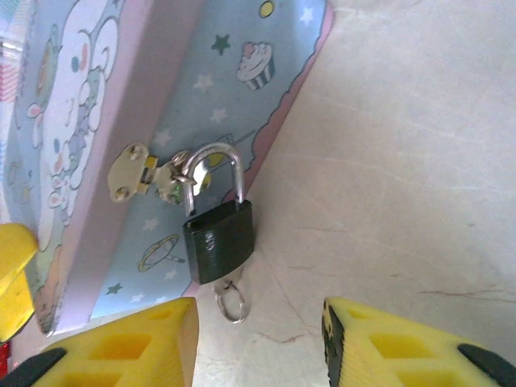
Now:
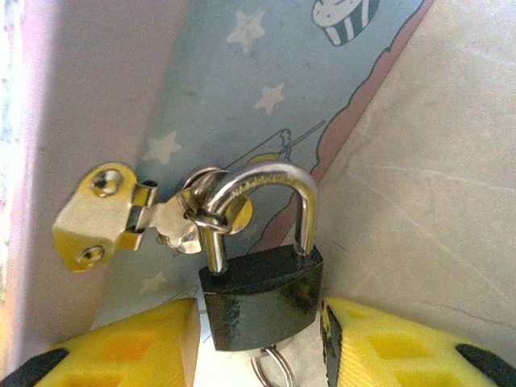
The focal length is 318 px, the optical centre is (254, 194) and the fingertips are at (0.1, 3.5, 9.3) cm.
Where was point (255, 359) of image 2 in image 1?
[220, 299]
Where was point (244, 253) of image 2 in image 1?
[208, 210]
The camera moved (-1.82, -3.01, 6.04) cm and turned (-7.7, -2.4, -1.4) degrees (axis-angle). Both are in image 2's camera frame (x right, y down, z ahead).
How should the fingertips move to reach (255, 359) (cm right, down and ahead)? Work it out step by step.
In image 1: (220, 299)
Lens distortion: small
With the camera's turn undone = (220, 299) rotated by (7.7, 2.4, 1.4) degrees = (232, 252)
Parallax in y = 252 - 359 = -107 px
Pixels from centre = 252 - 194 = 58 px
Depth = (focal length * move down - pixels from centre * move ahead) / parallax = (318 * (-3.01) - 58 * 6.04) / (-107) = (-957.18 - 350.32) / (-107) = -1307.5 / (-107) = 12.2 cm
Right of the camera = (x - centre x) * depth / focal length = (255 - 254) * 12.2 / 318 = 0.0 cm
Down from the camera = (y - centre y) * depth / focal length = (359 - 194) * 12.2 / 318 = 6.3 cm
Offset = (right, down, depth) - fingertips = (0.0, 6.3, 12.2) - (0.1, 3.5, 9.3) = (-0.1, 2.8, 2.9) cm
Would the fingertips close on that exact spot? no
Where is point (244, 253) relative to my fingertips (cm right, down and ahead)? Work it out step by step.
In image 1: (208, 210)
Lens distortion: small
With the camera's turn undone = (208, 210) rotated by (7.7, 2.4, 1.4) degrees = (222, 166)
Parallax in y = 166 - 253 = -87 px
Pixels from centre = 166 - 194 = -28 px
Depth = (focal length * move down - pixels from centre * move ahead) / parallax = (318 * (-3.01) - (-28) * 6.04) / (-87) = (-957.18 - (-169.12)) / (-87) = -788.06 / (-87) = 9.1 cm
Right of the camera = (x - centre x) * depth / focal length = (244 - 254) * 9.1 / 318 = -0.3 cm
Down from the camera = (y - centre y) * depth / focal length = (253 - 194) * 9.1 / 318 = 1.7 cm
Offset = (right, down, depth) - fingertips = (-0.3, 1.7, 9.1) - (0.1, 3.5, 9.3) = (-0.4, -1.8, -0.2) cm
Would the fingertips close on that exact spot? maybe
